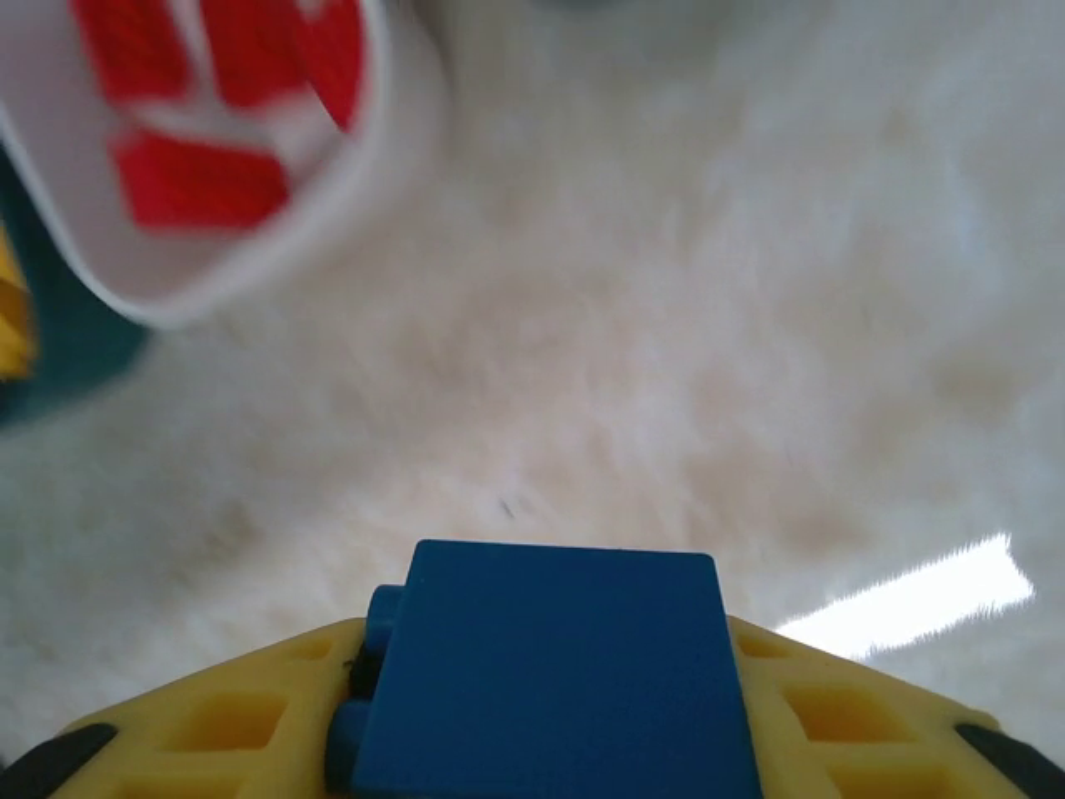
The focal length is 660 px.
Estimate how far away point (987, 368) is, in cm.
20.3
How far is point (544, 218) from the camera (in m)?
0.247
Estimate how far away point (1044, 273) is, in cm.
19.4
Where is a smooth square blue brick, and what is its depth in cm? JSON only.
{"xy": [553, 673], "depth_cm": 7.0}
